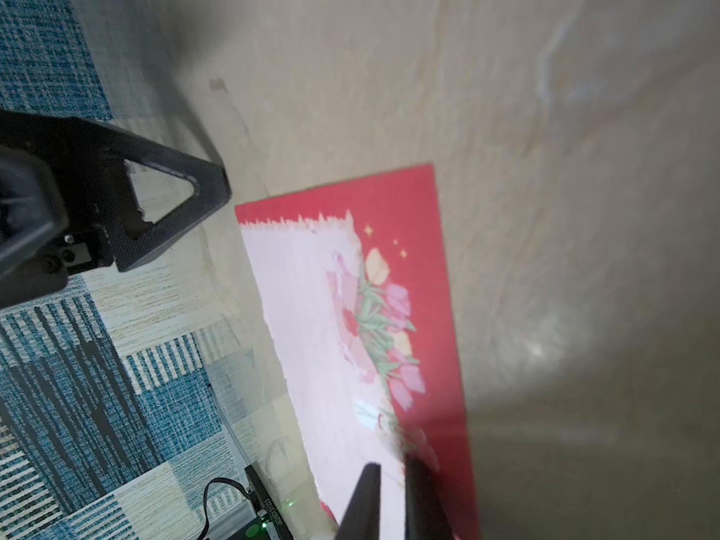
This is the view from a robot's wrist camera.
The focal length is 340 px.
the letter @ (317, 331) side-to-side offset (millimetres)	left 27
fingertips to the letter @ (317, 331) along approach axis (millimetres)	41
